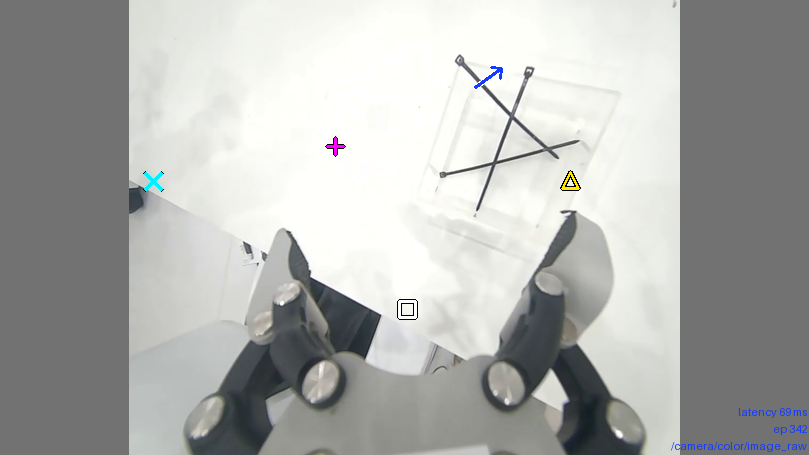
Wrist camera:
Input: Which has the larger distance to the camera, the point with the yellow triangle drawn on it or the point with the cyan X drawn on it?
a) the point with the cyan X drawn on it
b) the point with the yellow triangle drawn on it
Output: a)
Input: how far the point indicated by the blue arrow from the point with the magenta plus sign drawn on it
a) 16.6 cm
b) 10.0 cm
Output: a)
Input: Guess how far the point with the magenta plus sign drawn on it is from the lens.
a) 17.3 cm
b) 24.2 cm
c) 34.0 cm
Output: b)
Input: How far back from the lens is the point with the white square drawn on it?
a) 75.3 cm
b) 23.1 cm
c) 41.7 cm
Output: b)
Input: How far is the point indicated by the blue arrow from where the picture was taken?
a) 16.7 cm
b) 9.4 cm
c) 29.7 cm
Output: a)
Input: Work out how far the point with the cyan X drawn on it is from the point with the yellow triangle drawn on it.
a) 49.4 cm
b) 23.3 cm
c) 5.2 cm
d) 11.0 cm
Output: a)
